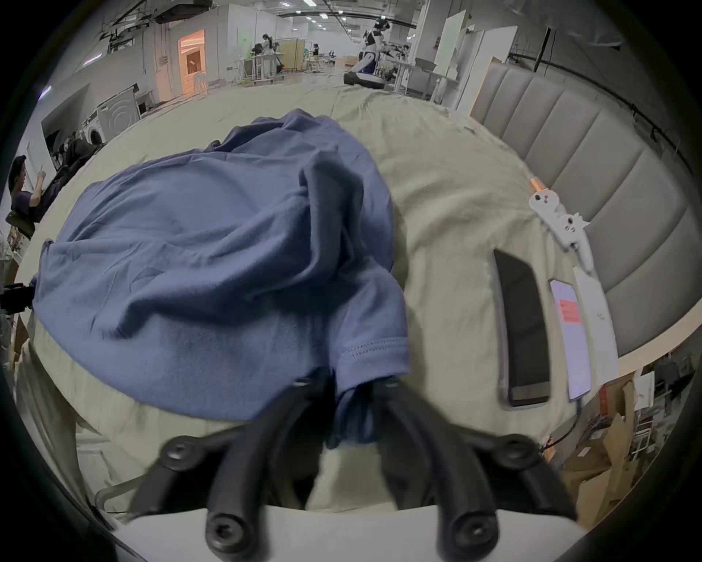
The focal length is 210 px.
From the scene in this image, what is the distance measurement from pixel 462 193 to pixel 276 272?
0.265m

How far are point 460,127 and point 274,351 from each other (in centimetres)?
74.8

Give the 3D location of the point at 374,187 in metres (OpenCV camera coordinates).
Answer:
(0.022, -0.090, 0.186)

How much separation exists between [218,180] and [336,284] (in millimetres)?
195

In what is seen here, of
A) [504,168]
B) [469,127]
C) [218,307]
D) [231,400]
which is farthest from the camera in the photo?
[469,127]

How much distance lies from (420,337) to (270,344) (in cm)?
10.3

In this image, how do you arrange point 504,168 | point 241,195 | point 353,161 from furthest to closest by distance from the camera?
point 504,168, point 353,161, point 241,195

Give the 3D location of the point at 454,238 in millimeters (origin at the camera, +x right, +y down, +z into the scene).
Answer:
(108, -45, 197)

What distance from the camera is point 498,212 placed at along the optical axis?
0.245 metres

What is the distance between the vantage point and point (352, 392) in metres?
0.088

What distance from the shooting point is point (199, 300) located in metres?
0.115

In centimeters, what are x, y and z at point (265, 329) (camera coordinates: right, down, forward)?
(-5.4, 3.1, 12.3)

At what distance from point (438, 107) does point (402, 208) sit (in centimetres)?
83.2

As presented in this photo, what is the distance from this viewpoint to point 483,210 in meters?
0.237

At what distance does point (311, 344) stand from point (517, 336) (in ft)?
0.580

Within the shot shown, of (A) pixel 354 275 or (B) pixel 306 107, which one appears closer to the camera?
(A) pixel 354 275

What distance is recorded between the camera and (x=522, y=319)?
153mm

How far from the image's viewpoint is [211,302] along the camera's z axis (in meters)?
0.119

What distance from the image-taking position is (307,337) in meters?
0.122

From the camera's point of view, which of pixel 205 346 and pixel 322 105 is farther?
pixel 322 105

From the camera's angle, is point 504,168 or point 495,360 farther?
point 504,168

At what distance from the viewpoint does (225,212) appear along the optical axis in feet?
0.556

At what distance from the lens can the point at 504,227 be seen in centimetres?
22.9
